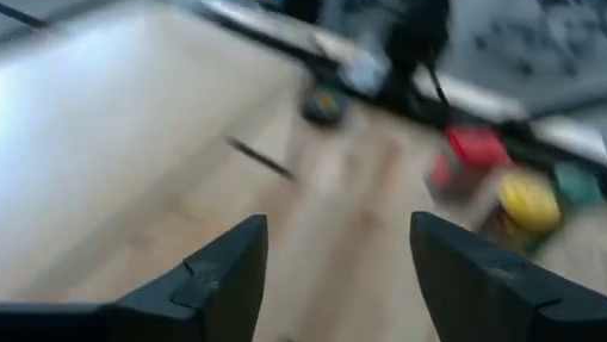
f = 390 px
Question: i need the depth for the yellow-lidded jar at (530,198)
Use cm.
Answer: 36.3

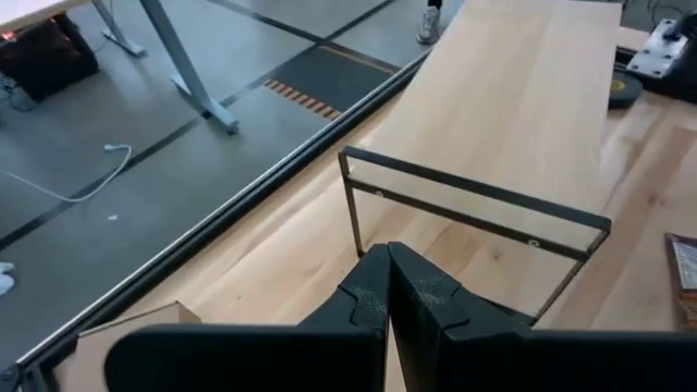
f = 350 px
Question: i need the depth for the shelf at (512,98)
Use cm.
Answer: 36.5

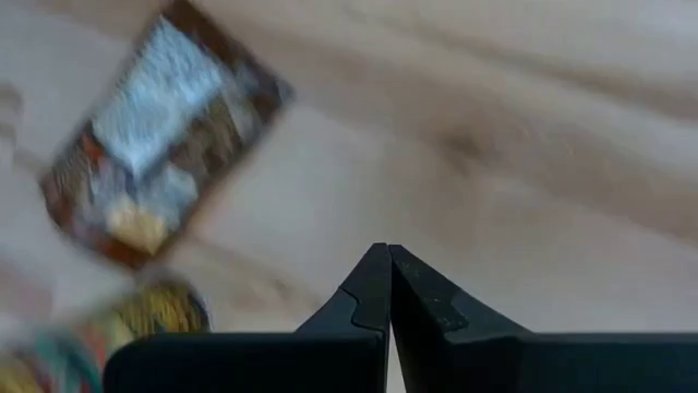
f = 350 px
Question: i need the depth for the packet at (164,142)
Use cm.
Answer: 18.3

